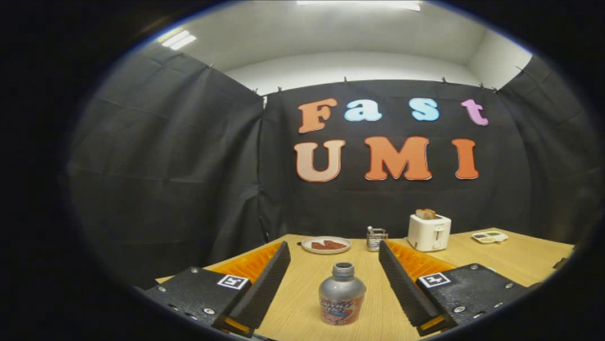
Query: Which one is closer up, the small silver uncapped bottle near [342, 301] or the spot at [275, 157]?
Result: small silver uncapped bottle near [342, 301]
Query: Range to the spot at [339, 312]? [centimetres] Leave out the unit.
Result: 19.3
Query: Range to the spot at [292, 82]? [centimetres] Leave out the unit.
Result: 141.9
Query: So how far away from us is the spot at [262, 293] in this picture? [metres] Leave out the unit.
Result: 0.077
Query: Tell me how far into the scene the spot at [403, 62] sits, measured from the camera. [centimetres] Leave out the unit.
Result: 109.2
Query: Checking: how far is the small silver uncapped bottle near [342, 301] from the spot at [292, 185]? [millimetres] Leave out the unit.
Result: 924
